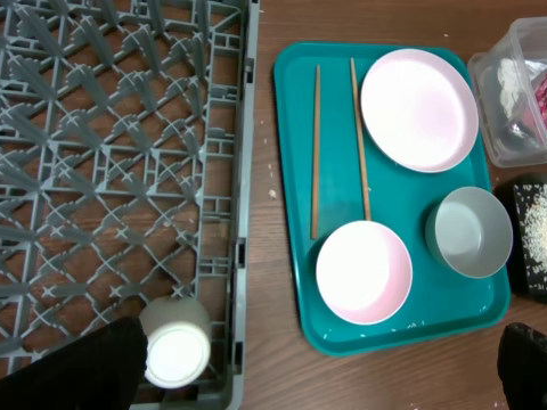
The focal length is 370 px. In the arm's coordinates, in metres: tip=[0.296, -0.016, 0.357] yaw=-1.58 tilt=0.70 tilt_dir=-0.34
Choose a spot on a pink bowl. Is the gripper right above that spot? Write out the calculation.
Pink bowl: at (364, 260)
Where the gripper would land: (245, 295)
Error right in the image ≈ 0.148 m
Error up in the image ≈ 0.039 m
Image right, in the arm's axes = (cos(yaw), sin(yaw)) = (cos(-1.58), sin(-1.58)) = (-0.009, -1.000)
Image up, in the arm's axes = (-sin(yaw), cos(yaw)) = (1.000, -0.009)
Move = error right * image right + error up * image up = 0.148 * (-0.009, -1.000) + 0.039 * (1.000, -0.009) = (0.038, -0.148) m
Target = tip + move = (0.296, -0.016) + (0.038, -0.148) = (0.334, -0.164) m
Length of the move = sqrt(0.038^2 + (-0.148)^2) = 0.153 m
Lined up (within 0.02 m)? 0.153 >= 0.02, so no
